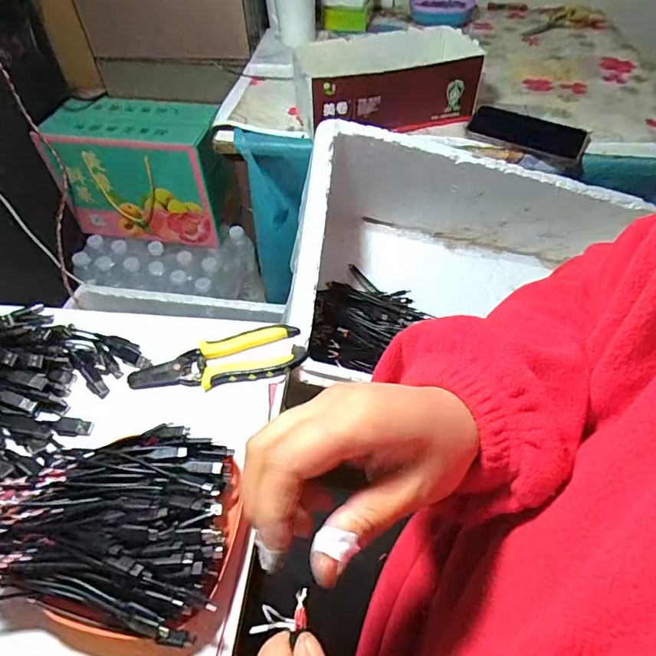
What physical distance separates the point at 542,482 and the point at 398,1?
107.7cm

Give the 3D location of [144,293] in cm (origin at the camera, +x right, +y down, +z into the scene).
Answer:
(-36.4, -6.9, 93.2)

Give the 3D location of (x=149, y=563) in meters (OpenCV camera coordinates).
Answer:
(-0.115, 0.152, 0.303)

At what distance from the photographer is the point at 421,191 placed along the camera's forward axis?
2.272 feet

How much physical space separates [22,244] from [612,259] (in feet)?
2.895

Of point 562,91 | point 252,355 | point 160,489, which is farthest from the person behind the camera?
point 562,91

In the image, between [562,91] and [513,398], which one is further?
[562,91]

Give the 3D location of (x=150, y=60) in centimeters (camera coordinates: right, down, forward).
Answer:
(-32.3, -48.6, 85.5)

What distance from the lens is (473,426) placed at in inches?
9.48

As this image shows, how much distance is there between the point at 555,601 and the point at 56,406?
0.429m

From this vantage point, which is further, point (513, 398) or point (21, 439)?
point (21, 439)

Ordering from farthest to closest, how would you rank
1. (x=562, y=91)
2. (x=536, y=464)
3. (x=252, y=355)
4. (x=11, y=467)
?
(x=562, y=91) → (x=252, y=355) → (x=11, y=467) → (x=536, y=464)

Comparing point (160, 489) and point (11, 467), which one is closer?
point (160, 489)

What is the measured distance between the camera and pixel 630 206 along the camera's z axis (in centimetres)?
65.5

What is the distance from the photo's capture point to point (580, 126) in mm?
693

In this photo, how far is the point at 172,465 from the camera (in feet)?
1.165

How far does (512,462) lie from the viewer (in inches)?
9.51

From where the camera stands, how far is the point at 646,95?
0.777 metres

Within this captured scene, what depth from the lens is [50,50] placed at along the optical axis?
899 mm

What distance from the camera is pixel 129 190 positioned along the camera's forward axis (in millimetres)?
916

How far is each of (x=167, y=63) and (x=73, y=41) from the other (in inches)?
7.57

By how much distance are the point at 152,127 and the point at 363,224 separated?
1.453 ft

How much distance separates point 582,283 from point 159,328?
0.407 metres
